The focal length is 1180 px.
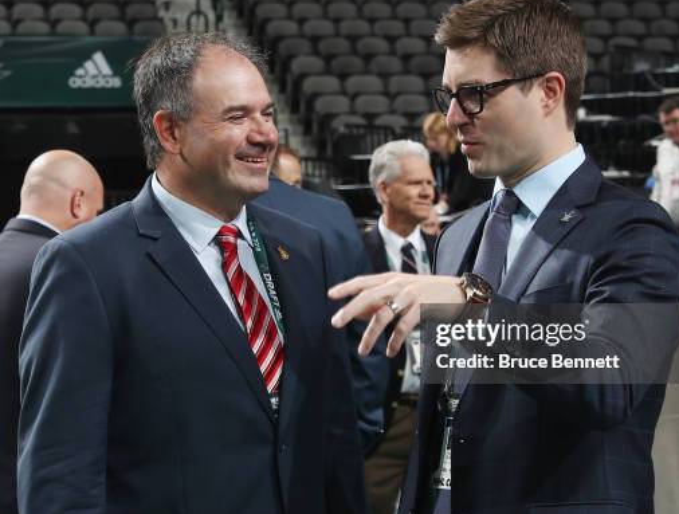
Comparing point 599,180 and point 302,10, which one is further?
point 302,10

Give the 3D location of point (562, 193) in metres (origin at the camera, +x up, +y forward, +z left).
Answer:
(0.11, 1.98, -0.37)

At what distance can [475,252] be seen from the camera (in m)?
2.16

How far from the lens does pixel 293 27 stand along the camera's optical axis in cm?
1346

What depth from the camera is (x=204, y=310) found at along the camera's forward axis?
2087mm

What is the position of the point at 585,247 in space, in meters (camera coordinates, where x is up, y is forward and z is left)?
(0.01, 1.89, -0.39)

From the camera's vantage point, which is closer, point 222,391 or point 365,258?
point 222,391

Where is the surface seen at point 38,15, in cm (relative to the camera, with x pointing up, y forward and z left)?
(263, 1288, 329)

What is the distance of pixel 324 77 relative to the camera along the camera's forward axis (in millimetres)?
12685

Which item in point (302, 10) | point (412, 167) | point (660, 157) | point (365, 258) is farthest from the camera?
point (302, 10)

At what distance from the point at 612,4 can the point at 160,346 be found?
45.4 feet

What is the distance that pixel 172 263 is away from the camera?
2.11 meters

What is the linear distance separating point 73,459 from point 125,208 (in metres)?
0.49

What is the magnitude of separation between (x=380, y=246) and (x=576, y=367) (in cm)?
320

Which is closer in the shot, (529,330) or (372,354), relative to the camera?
(529,330)

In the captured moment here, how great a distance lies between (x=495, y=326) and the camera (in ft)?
5.73

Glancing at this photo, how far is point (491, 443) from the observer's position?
6.33ft

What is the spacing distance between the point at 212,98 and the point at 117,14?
1146 centimetres

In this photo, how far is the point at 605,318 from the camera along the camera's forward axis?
1.75 meters

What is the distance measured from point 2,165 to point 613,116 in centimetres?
628

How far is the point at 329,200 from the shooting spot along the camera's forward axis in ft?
12.2

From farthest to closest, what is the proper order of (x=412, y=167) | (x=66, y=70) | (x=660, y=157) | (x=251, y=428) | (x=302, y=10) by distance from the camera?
(x=302, y=10) > (x=66, y=70) > (x=660, y=157) > (x=412, y=167) > (x=251, y=428)

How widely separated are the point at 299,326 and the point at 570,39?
72 cm
